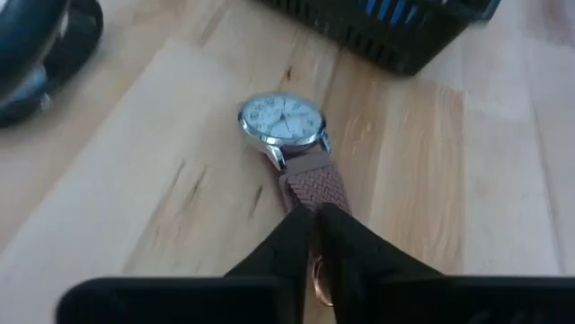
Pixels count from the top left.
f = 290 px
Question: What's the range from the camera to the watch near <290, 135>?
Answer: 120 mm.

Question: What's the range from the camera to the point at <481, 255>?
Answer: 128 mm.

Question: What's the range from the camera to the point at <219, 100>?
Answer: 151 mm.

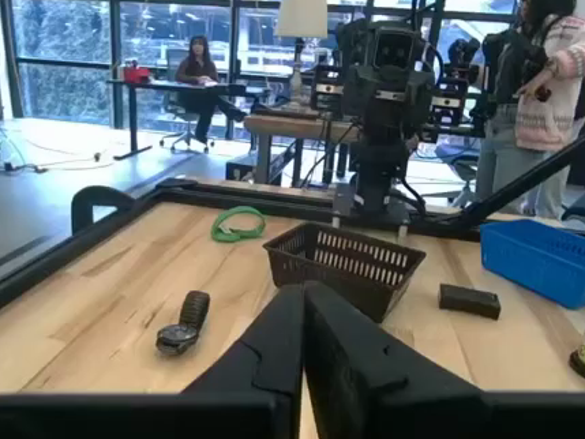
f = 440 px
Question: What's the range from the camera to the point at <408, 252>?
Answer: 521 mm.

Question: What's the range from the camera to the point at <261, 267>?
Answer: 562 mm.

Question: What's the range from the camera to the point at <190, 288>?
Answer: 494 mm.

